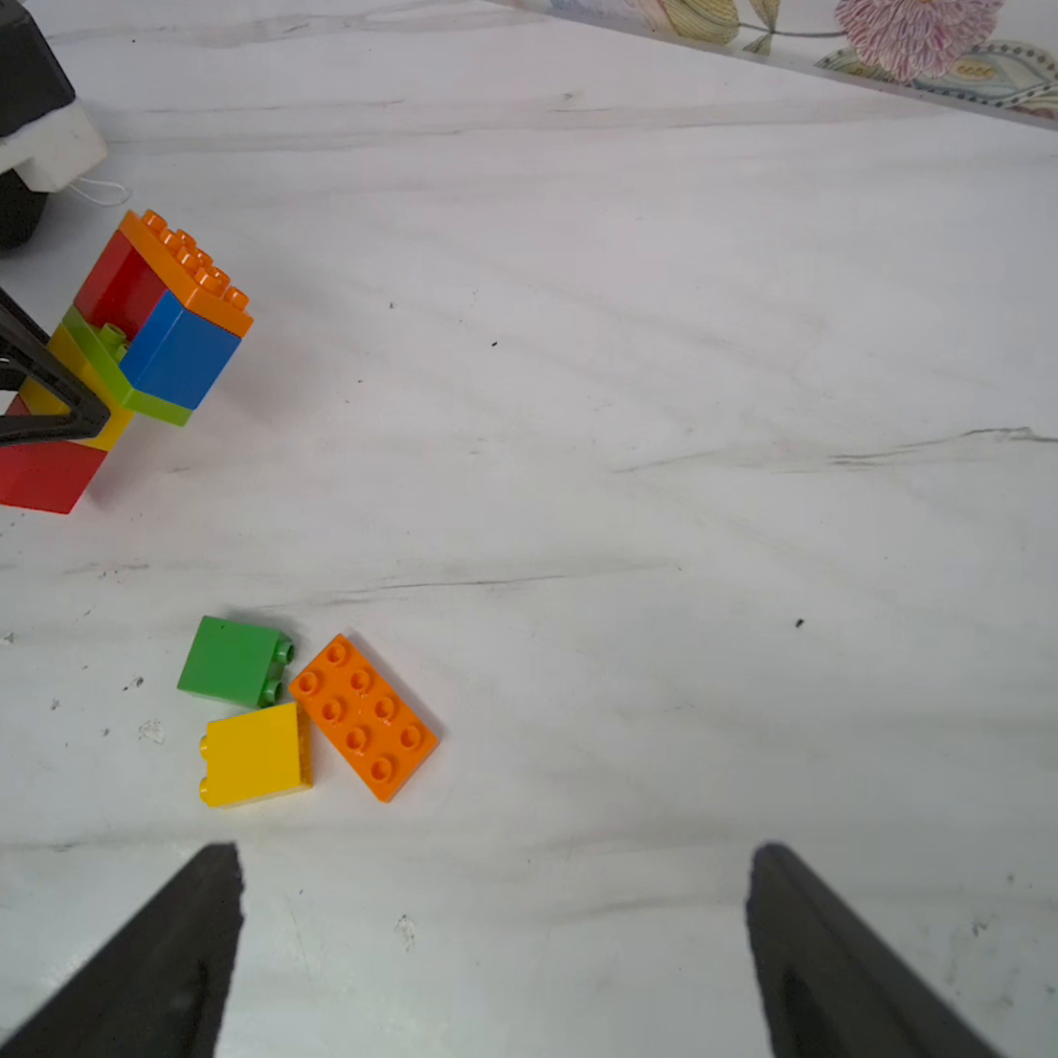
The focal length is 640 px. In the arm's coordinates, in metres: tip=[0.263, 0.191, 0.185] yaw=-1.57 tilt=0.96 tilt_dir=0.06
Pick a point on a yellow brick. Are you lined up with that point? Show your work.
Yellow brick: at (256, 748)
Going straight down, the gripper lands at: (535, 898)
Gap right in the image: about -0.113 m
Gap up in the image: about 0.049 m
Image right, in the arm's axes = (cos(yaw), sin(yaw)) = (cos(-1.57), sin(-1.57)) = (0.001, -1.000)
Image up, in the arm's axes = (-sin(yaw), cos(yaw)) = (1.000, 0.001)
Move = gap right * image right + gap up * image up = -0.113 * (0.001, -1.000) + 0.049 * (1.000, 0.001) = (0.049, 0.113) m
Target = tip + move = (0.263, 0.191) + (0.049, 0.113) = (0.312, 0.304) m
Length of the move = sqrt(0.049^2 + 0.113^2) = 0.123 m
Lined up (within 0.02 m)? 0.123 >= 0.02, so no
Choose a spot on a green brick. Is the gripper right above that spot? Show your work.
Green brick: at (236, 656)
Going straight down, the gripper lands at: (535, 898)
Gap right in the image: about -0.128 m
Gap up in the image: about 0.085 m
Image right, in the arm's axes = (cos(yaw), sin(yaw)) = (cos(-1.57), sin(-1.57)) = (0.001, -1.000)
Image up, in the arm's axes = (-sin(yaw), cos(yaw)) = (1.000, 0.001)
Move = gap right * image right + gap up * image up = -0.128 * (0.001, -1.000) + 0.085 * (1.000, 0.001) = (0.085, 0.128) m
Target = tip + move = (0.263, 0.191) + (0.085, 0.128) = (0.348, 0.319) m
Length of the move = sqrt(0.085^2 + 0.128^2) = 0.154 m
Lined up (within 0.02 m)? 0.154 >= 0.02, so no
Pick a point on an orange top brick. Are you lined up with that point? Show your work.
Orange top brick: at (179, 260)
Going straight down, the gripper lands at: (535, 898)
Gap right in the image: about -0.140 m
Gap up in the image: about 0.217 m
Image right, in the arm's axes = (cos(yaw), sin(yaw)) = (cos(-1.57), sin(-1.57)) = (0.001, -1.000)
Image up, in the arm's axes = (-sin(yaw), cos(yaw)) = (1.000, 0.001)
Move = gap right * image right + gap up * image up = -0.140 * (0.001, -1.000) + 0.217 * (1.000, 0.001) = (0.217, 0.140) m
Target = tip + move = (0.263, 0.191) + (0.217, 0.140) = (0.480, 0.331) m
Length of the move = sqrt(0.217^2 + 0.140^2) = 0.258 m
Lined up (within 0.02 m)? 0.258 >= 0.02, so no
